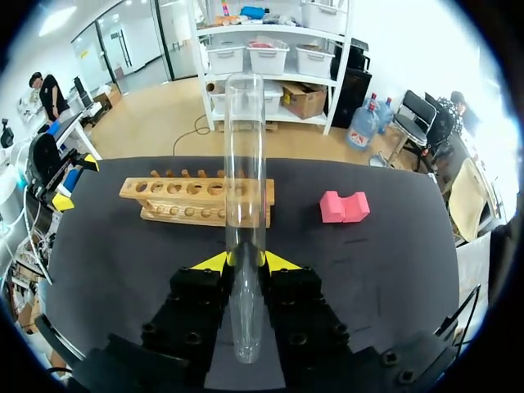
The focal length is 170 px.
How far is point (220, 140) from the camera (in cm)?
156.6
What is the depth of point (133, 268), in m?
0.232
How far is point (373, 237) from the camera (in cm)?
25.5
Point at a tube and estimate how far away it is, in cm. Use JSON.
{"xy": [244, 124], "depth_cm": 9.1}
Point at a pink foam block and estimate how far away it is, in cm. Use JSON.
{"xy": [352, 209], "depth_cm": 26.2}
